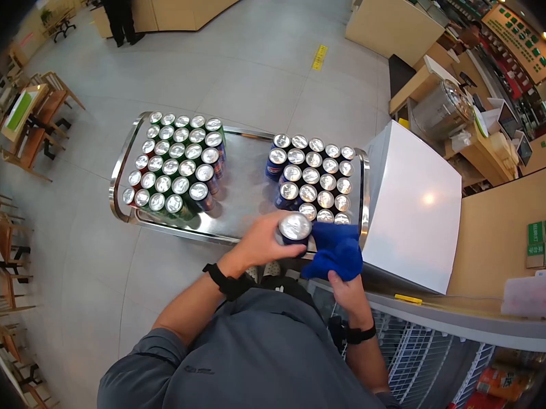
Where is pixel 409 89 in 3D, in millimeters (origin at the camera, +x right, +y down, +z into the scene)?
(1321, -1149, 1532)

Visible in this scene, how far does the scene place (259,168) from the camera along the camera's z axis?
0.778 m

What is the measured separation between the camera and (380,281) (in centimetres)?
105.1

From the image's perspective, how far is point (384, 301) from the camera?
447 mm

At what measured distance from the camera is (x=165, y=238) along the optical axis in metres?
1.409

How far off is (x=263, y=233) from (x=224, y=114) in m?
1.658

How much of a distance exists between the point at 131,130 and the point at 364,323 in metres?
0.892

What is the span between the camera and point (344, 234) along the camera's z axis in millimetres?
347

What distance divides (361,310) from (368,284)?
91.4 centimetres

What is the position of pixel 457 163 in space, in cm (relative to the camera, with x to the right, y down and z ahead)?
(187.5, -44.6, 151.7)

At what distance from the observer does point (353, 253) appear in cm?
33.6

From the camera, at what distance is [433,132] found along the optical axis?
1392mm

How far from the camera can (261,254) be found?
378 mm

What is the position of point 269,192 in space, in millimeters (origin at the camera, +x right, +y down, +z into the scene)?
(-12, -42, 759)

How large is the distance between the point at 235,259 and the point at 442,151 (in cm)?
201.4

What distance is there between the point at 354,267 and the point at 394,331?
0.660m

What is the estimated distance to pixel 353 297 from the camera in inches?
13.28
